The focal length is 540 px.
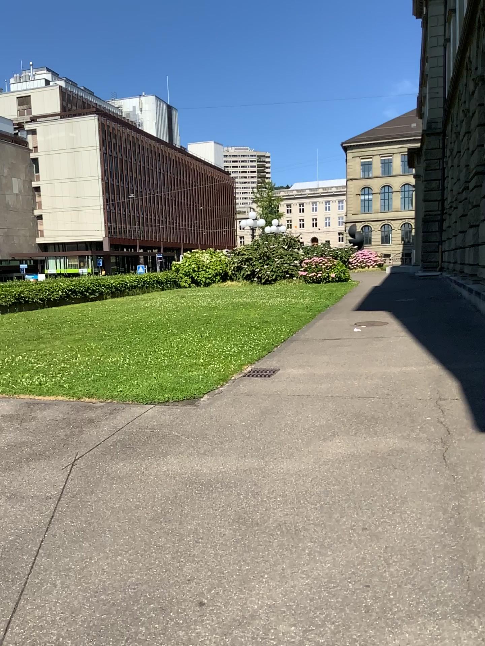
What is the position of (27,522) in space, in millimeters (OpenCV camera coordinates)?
(-1232, 1192, 3096)

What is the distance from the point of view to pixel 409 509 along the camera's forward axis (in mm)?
3016

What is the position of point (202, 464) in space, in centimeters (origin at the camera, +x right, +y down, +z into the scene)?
(-28, 107, 388)

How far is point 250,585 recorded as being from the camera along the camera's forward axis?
2367 mm

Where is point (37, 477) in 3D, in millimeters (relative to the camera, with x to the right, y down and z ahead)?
(-1376, 1090, 3629)

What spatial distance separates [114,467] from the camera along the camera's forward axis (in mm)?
3873

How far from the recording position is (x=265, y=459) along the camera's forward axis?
3.92 m

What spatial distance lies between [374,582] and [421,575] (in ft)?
0.74

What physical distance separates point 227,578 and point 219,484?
1040mm

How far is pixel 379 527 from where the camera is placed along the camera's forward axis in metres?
2.85

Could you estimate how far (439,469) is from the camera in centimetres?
353

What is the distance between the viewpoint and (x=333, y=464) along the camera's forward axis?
12.4 ft

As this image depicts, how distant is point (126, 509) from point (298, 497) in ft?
3.38

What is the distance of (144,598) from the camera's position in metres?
2.32

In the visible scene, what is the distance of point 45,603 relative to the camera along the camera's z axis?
233 cm
